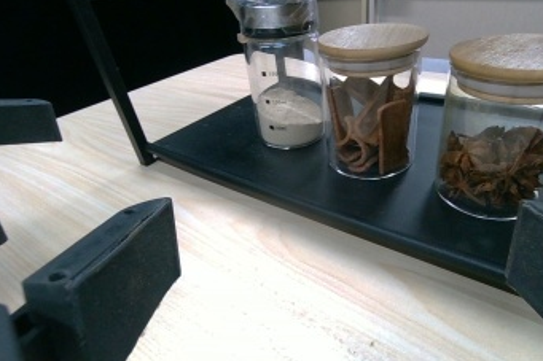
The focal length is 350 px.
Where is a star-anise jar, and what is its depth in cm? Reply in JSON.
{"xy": [521, 73], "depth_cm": 14.7}
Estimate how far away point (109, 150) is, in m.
0.335
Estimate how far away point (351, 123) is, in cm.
22.3
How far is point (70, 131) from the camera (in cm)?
38.2
